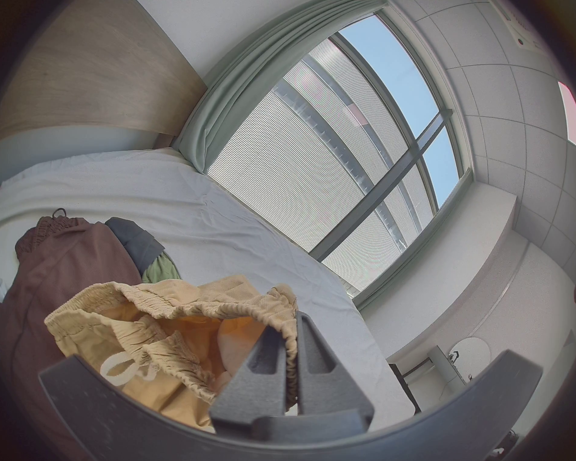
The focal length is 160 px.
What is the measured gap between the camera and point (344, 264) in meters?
1.697

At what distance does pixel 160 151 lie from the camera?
26.90 inches

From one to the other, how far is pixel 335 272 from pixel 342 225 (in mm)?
562

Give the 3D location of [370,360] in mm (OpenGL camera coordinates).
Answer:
(463, -731, -654)

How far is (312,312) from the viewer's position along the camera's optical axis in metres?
0.682

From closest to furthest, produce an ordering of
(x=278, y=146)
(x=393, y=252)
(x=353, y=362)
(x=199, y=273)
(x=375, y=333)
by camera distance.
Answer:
1. (x=199, y=273)
2. (x=353, y=362)
3. (x=278, y=146)
4. (x=375, y=333)
5. (x=393, y=252)

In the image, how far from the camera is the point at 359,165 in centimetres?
134.9

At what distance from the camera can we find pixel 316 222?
1.526 m

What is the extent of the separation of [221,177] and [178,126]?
48.0cm

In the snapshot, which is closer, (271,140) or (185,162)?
(185,162)

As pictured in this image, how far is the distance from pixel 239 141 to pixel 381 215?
152.3 centimetres

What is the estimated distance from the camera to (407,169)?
1.312 m

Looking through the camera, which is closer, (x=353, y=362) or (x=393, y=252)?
(x=353, y=362)

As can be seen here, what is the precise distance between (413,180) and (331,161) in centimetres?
108.6

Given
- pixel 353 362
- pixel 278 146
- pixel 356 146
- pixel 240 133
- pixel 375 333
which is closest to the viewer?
pixel 353 362

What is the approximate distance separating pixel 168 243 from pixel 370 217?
1.642 meters

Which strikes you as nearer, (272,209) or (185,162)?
(185,162)

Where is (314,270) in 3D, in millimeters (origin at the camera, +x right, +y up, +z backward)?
(210, -319, -1228)

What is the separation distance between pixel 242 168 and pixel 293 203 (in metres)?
0.521

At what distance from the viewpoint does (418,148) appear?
1.265 m

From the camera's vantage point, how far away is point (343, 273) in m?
1.759

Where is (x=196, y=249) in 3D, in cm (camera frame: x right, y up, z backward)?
(-28.9, -6.1, -45.3)

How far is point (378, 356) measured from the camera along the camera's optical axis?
0.765 m
